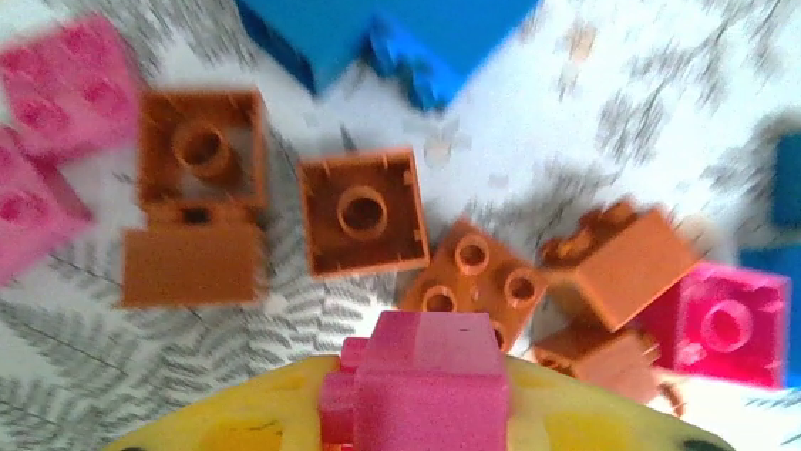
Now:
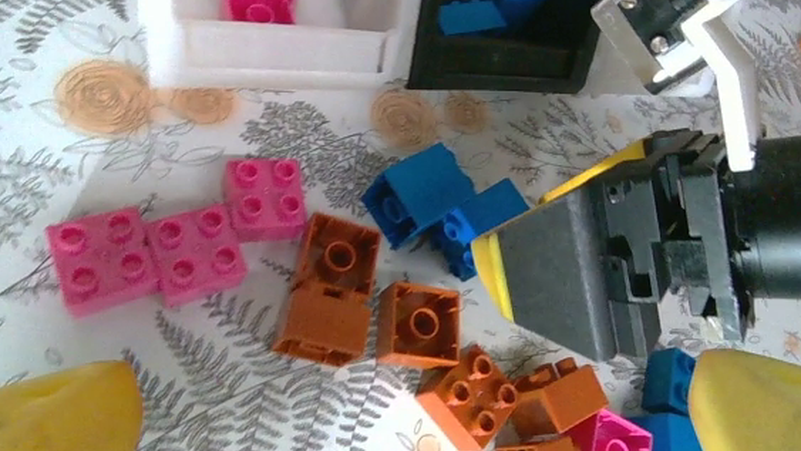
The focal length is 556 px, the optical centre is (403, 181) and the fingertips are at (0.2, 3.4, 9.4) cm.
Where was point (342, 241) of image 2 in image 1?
[199, 127]
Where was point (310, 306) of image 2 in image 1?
[160, 247]
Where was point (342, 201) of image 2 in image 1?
[219, 48]
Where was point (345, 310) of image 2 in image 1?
[215, 239]
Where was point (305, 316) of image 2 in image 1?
[154, 264]
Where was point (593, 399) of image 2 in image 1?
[671, 260]
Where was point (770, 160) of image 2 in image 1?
out of view
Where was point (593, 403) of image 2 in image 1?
[672, 267]
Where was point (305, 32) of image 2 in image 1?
out of view
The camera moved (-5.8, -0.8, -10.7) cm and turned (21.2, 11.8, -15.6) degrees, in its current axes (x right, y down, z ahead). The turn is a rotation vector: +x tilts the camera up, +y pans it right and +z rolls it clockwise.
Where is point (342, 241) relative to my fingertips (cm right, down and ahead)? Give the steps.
Same point in image 1: (199, 127)
Lens distortion: small
Without the rotation = (199, 127) rotated by (-21.2, -11.8, 15.6) degrees = (48, 262)
Parallax in x = 48 - 342 = -294 px
Pixels from centre = 48 - 403 = -355 px
Depth = (focal length × move right - pixels from centre × move ahead) / parallax = (556 × (-5.8) - (-355) × (-10.7)) / (-294) = (-3224.8 - 3798.5) / (-294) = -7023.3 / (-294) = 23.9 cm
Right of the camera = (x - centre x) × depth / focal length = (342 - 403) × 23.9 / 556 = -2.6 cm
Down from the camera = (y - centre y) × depth / focal length = (241 - 181) × 23.9 / 556 = 2.6 cm
From the fingertips = (right, down, depth) - fingertips = (-2.6, 2.6, 23.9) - (0.2, 3.4, 9.4) = (-2.8, -0.8, 14.5) cm
Between the fingers? no
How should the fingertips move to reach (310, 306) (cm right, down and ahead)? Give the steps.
Same point in image 1: (160, 247)
Lens distortion: small
Without the rotation = (160, 247) rotated by (-21.2, -11.8, 15.6) degrees = (-72, 391)
Parallax in x = -72 - 310 = -382 px
Pixels from centre = -72 - 403 = -475 px
Depth = (focal length × move right - pixels from centre × move ahead) / parallax = (556 × (-5.8) - (-475) × (-10.7)) / (-382) = (-3224.8 - 5082.5) / (-382) = -8307.3 / (-382) = 21.7 cm
Right of the camera = (x - centre x) × depth / focal length = (310 - 403) × 21.7 / 556 = -3.6 cm
Down from the camera = (y - centre y) × depth / focal length = (306 - 181) × 21.7 / 556 = 4.9 cm
From the fingertips = (right, down, depth) - fingertips = (-3.6, 4.9, 21.7) - (0.2, 3.4, 9.4) = (-3.8, 1.5, 12.3) cm
Between the fingers? no
